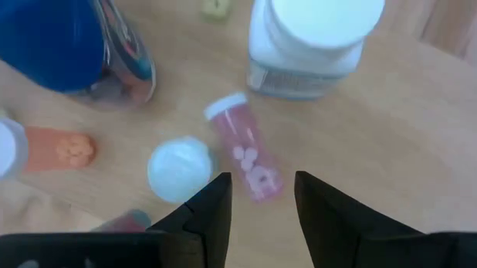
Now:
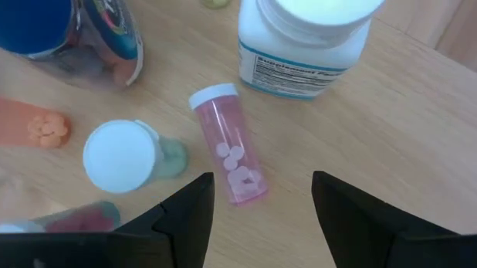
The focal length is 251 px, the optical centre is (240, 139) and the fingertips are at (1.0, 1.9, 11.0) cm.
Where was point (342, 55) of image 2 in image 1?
[341, 66]
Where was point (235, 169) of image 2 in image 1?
[251, 169]
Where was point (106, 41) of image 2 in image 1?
[129, 68]
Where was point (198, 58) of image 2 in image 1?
[207, 69]
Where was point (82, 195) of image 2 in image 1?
[116, 206]
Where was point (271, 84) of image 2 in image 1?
[278, 89]
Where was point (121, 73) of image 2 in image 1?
[139, 93]
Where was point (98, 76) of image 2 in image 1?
[118, 98]
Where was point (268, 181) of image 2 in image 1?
[282, 177]
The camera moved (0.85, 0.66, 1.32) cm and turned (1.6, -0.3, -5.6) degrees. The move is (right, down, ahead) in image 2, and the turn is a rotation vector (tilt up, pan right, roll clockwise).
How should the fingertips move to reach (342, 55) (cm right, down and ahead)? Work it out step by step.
In image 1: (341, 66)
Lens distortion: small
With the camera's turn undone = (341, 66) rotated by (-1.6, 0.3, 5.6) degrees = (348, 84)
Shift in y = 84 - 55 = 29 px
Pixels from centre = 84 - 139 = -55 px
Depth = (focal length * move down - pixels from centre * move ahead) / shift = (251 * 0.66 - (-55) * 1.32) / 29 = (165.66 - (-72.6)) / 29 = 238.26 / 29 = 8.2 cm
Right of the camera = (x - centre x) * depth / focal length = (342 - 240) * 8.2 / 251 = 3.3 cm
Down from the camera = (y - centre y) * depth / focal length = (55 - 139) * 8.2 / 251 = -2.7 cm
Offset = (right, down, depth) - fingertips = (3.3, -2.7, 8.2) - (1.0, 1.9, 11.0) = (2.3, -4.6, -2.8) cm
Would closing now pinch that exact spot? no
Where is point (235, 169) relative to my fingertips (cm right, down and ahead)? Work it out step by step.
In image 1: (251, 169)
Lens distortion: small
With the camera's turn undone = (251, 169) rotated by (-1.6, 0.3, 5.6) degrees = (249, 177)
Shift in x = 249 - 235 = 14 px
Pixels from centre = 249 - 240 = 9 px
Depth = (focal length * move right - pixels from centre * move ahead) / shift = (251 * 0.85 - 9 * 1.32) / 14 = (213.35 - 11.88) / 14 = 201.47 / 14 = 14.4 cm
Right of the camera = (x - centre x) * depth / focal length = (235 - 240) * 14.4 / 251 = -0.3 cm
Down from the camera = (y - centre y) * depth / focal length = (169 - 139) * 14.4 / 251 = 1.7 cm
Offset = (right, down, depth) - fingertips = (-0.3, 1.7, 14.4) - (1.0, 1.9, 11.0) = (-1.3, -0.2, 3.4) cm
Would closing now pinch that exact spot? no
